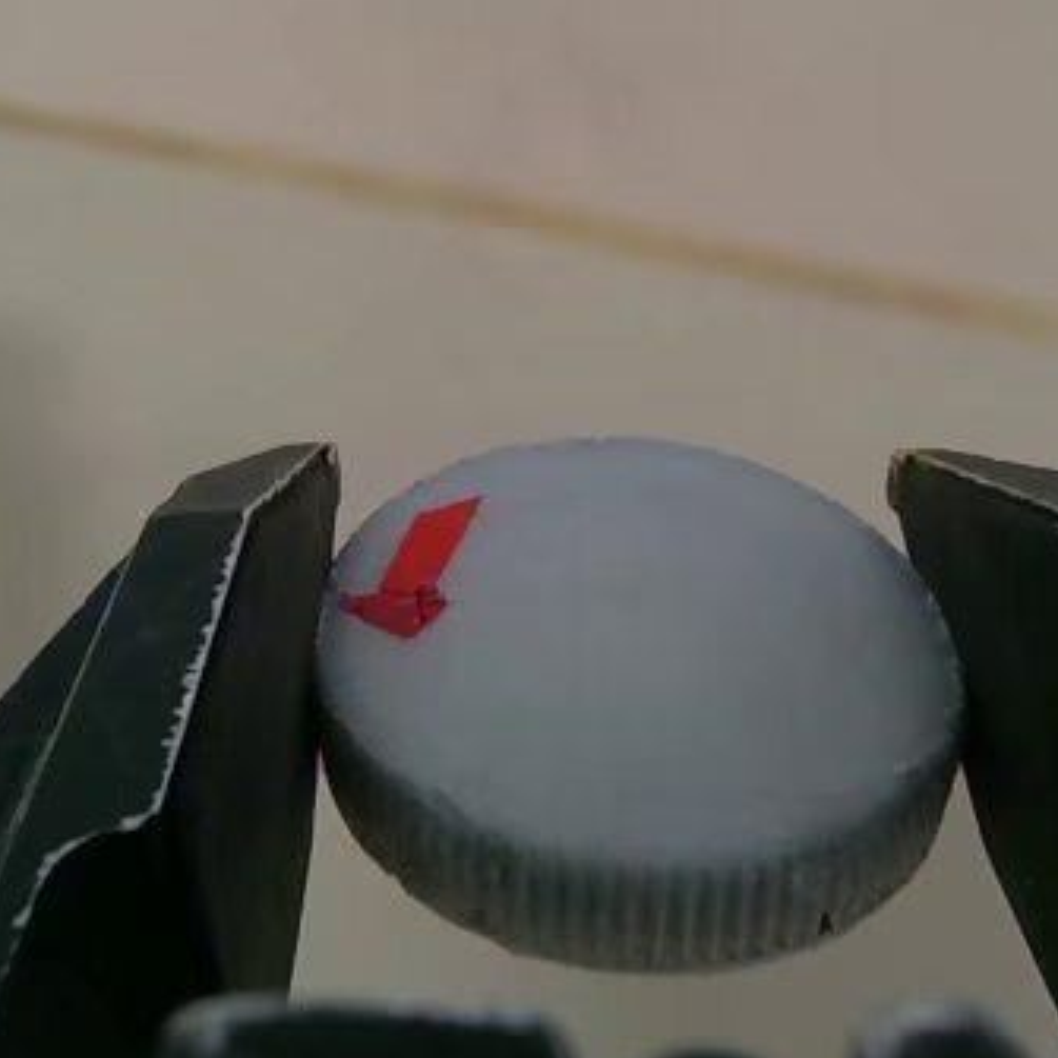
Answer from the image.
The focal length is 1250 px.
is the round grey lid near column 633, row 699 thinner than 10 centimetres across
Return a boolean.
True
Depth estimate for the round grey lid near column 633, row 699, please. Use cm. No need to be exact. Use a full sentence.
Relative to the camera, the round grey lid near column 633, row 699 sits at a depth of 8 centimetres.
